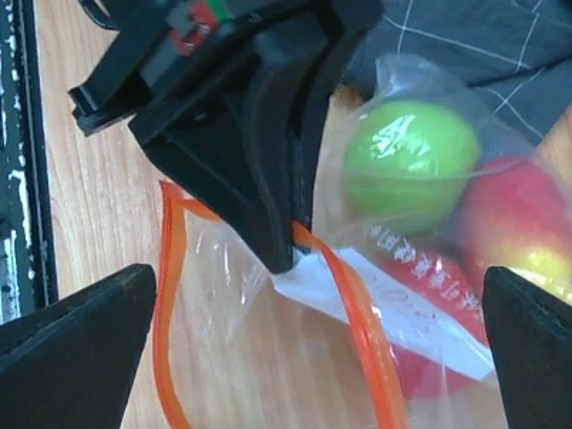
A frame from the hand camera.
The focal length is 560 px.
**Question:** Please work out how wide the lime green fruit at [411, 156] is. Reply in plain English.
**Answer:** 6.7 centimetres, roughly.

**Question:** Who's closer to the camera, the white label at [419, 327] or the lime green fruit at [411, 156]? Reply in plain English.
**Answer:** The nearer one is the white label.

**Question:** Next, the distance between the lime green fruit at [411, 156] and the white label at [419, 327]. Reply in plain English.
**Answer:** About 9.6 centimetres apart.

